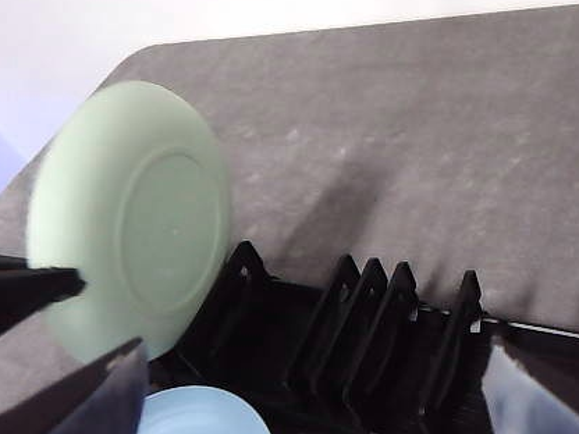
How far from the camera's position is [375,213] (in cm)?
57.9

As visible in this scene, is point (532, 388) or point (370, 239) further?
point (370, 239)

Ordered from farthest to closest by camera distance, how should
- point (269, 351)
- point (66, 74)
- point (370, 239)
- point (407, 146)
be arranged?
point (66, 74)
point (407, 146)
point (370, 239)
point (269, 351)

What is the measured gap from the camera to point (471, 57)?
0.676 meters

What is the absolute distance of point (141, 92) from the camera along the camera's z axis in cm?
40.8

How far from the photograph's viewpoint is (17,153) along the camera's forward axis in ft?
5.081

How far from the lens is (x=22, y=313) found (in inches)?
14.24

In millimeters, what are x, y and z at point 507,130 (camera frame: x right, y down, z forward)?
(203, -81, 579)

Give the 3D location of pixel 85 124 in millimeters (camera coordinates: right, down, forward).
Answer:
(-121, -55, 381)

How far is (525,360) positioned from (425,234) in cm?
42.7

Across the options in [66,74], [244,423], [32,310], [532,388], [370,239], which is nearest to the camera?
[532,388]

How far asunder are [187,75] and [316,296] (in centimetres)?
51.3

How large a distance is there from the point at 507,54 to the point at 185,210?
403 millimetres

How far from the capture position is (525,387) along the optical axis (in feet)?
0.356

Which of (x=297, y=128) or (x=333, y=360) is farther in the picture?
(x=297, y=128)

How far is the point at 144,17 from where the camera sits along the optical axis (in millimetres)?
1006

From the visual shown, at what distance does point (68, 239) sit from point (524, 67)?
473mm

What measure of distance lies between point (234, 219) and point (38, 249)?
0.972ft

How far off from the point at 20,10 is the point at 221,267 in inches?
33.57

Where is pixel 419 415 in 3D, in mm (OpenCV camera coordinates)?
(72, 111, 344)

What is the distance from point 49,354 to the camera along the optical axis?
0.635 m

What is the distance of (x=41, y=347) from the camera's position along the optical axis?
647 mm

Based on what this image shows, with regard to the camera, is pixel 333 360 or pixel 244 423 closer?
pixel 333 360
